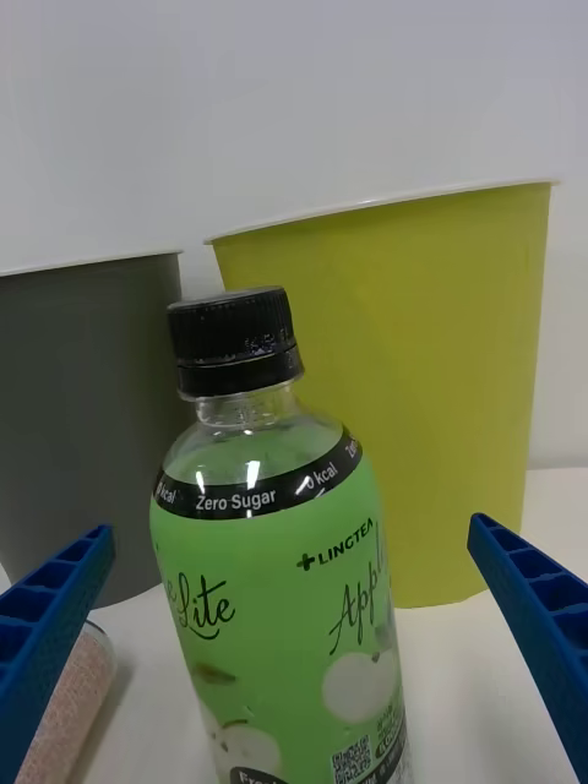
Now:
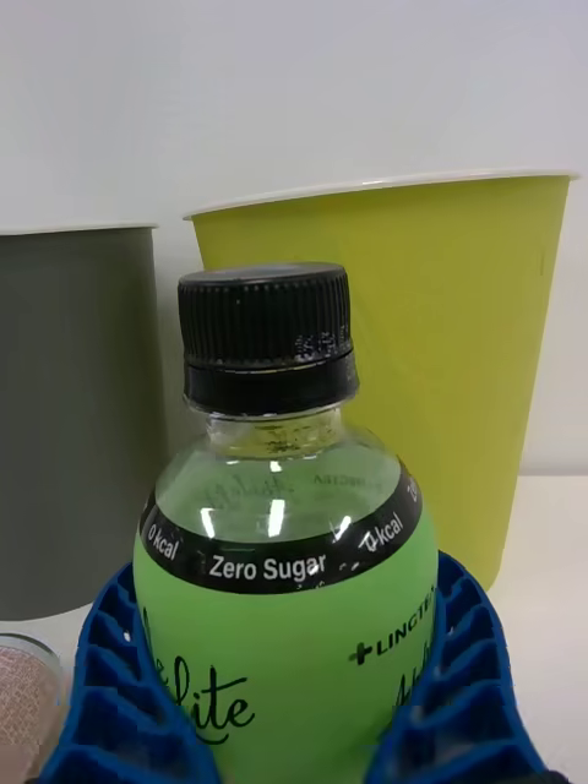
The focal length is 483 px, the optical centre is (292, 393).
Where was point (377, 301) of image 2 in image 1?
[376, 306]
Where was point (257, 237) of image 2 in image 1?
[268, 255]
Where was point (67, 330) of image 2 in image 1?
[107, 346]
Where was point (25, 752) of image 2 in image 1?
[84, 713]
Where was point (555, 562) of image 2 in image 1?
[572, 549]
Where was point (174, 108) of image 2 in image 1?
[195, 144]
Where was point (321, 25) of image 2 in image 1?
[323, 60]
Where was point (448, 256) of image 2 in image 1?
[437, 262]
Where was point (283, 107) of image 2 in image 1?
[293, 135]
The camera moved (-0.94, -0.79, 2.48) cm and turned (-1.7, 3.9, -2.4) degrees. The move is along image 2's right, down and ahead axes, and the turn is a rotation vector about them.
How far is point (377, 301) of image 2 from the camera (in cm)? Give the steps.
In image 1: (376, 306)
Lens distortion: small
With the camera's turn undone = (376, 306) rotated by (1.7, -3.9, 2.4) degrees = (347, 295)
Parallax in x = 347 - 377 = -30 px
Pixels from centre = 347 - 292 = 55 px
Depth = (focal length * move right - pixels from centre * move ahead) / parallax = (483 * (-0.94) - 55 * 2.48) / (-30) = (-454.02 - 136.4) / (-30) = -590.42 / (-30) = 19.7 cm
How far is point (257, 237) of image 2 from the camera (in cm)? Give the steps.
In image 1: (268, 255)
Lens distortion: small
With the camera's turn undone = (268, 255) rotated by (1.7, -3.9, 2.4) degrees = (241, 237)
Parallax in x = 241 - 257 = -16 px
Pixels from centre = 241 - 292 = -51 px
Depth = (focal length * move right - pixels from centre * move ahead) / parallax = (483 * (-0.94) - (-51) * 2.48) / (-16) = (-454.02 - (-126.48)) / (-16) = -327.54 / (-16) = 20.5 cm
